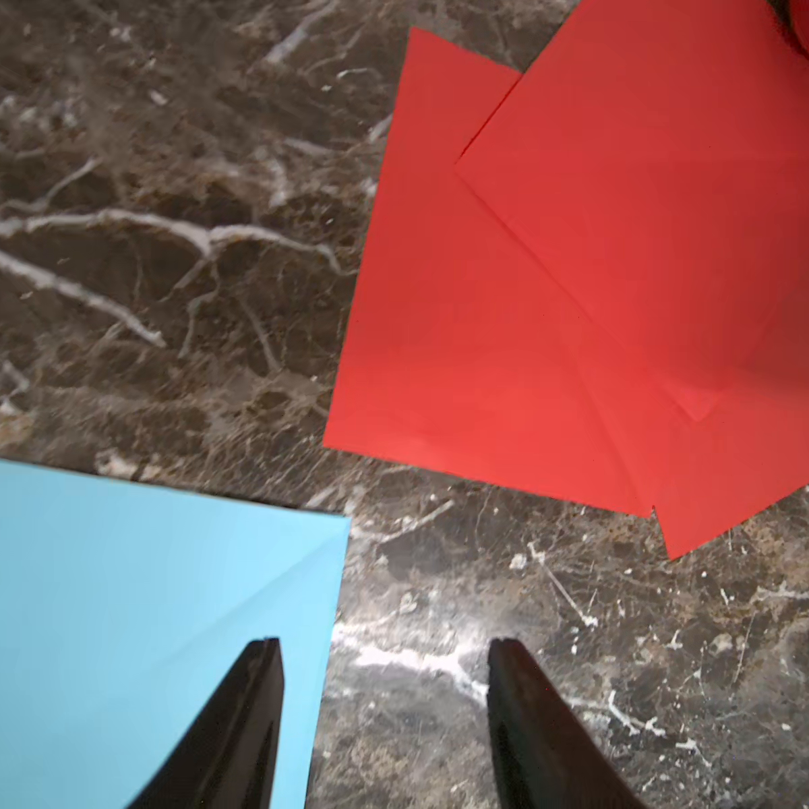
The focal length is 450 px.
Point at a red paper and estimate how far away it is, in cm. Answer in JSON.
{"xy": [665, 156], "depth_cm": 24.1}
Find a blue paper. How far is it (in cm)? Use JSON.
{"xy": [67, 608], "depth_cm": 19.8}
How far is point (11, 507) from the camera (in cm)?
19.2
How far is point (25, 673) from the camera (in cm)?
19.6
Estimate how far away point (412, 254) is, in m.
0.22
